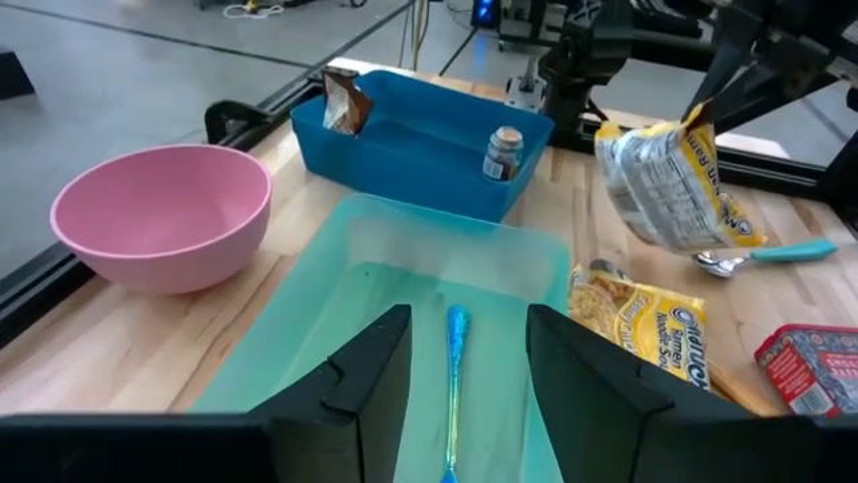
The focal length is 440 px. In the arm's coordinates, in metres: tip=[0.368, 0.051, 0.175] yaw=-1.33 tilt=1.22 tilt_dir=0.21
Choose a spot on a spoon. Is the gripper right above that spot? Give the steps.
Spoon: pixel (456, 352)
Spot straight below the gripper: below the image
Offset right in the image ≈ 0.024 m
Offset up in the image ≈ 0.127 m
Image right, in the arm's axes = (cos(yaw), sin(yaw)) = (cos(-1.33), sin(-1.33)) = (0.238, -0.971)
Image up, in the arm's axes = (-sin(yaw), cos(yaw)) = (0.971, 0.238)
Move = offset right × image right + offset up × image up = 0.024 × (0.238, -0.971) + 0.127 × (0.971, 0.238) = (0.129, 0.007) m
Goal = tip + move = (0.368, 0.051) + (0.129, 0.007) = (0.497, 0.058) m
Distance to move = √(0.129² + 0.007²) = 0.129 m
Lined up (within 0.02 m)? 0.129 ≥ 0.02, so no
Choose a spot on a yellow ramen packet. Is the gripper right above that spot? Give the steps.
Yellow ramen packet: pixel (665, 181)
Spot straight below the gripper: below the image
Offset right in the image ≈ 0.177 m
Offset up in the image ≈ 0.217 m
Image right, in the arm's axes = (cos(yaw), sin(yaw)) = (cos(-1.33), sin(-1.33)) = (0.238, -0.971)
Image up, in the arm's axes = (-sin(yaw), cos(yaw)) = (0.971, 0.238)
Move = offset right × image right + offset up × image up = 0.177 × (0.238, -0.971) + 0.217 × (0.971, 0.238) = (0.253, -0.120) m
Goal = tip + move = (0.368, 0.051) + (0.253, -0.120) = (0.621, -0.069) m
Distance to move = √(0.253² + (-0.120)²) = 0.280 m
Lined up (within 0.02 m)? 0.280 ≥ 0.02, so no
